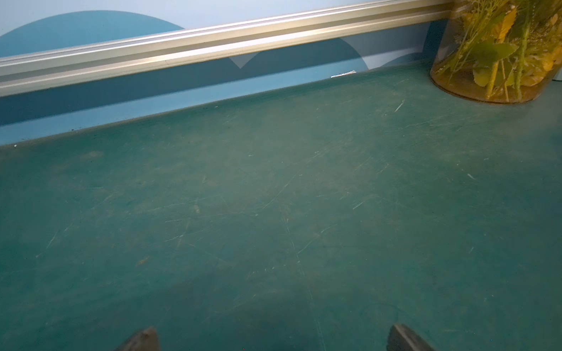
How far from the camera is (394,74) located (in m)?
0.39

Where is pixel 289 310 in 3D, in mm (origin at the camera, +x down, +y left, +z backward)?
(88, -5, -162)

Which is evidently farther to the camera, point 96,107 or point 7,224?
point 96,107

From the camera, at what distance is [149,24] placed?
316 millimetres

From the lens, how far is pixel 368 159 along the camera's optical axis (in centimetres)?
25.8

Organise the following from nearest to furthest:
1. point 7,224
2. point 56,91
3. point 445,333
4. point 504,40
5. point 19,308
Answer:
point 445,333 → point 19,308 → point 7,224 → point 504,40 → point 56,91

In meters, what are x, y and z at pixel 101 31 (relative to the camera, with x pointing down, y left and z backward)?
(-0.174, 0.232, -0.308)

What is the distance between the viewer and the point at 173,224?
8.49 inches

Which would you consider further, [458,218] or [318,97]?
[318,97]

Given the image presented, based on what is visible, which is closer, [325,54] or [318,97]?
[318,97]

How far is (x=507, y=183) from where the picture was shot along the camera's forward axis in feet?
0.74

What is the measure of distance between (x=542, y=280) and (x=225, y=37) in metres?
0.36

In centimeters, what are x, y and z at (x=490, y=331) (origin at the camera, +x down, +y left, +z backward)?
(9.2, -13.1, -14.8)

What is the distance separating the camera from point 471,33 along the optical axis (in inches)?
12.11

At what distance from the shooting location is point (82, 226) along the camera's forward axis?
22.1 centimetres

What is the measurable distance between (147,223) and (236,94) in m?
0.24

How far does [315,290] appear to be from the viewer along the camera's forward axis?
170 mm

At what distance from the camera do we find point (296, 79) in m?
0.39

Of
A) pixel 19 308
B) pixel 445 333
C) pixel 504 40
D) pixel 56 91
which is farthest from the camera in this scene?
pixel 56 91

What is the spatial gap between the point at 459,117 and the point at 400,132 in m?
0.08

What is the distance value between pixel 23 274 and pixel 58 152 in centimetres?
16.8

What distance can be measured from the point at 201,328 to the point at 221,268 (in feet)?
0.13

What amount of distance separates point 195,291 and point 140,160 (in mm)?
180
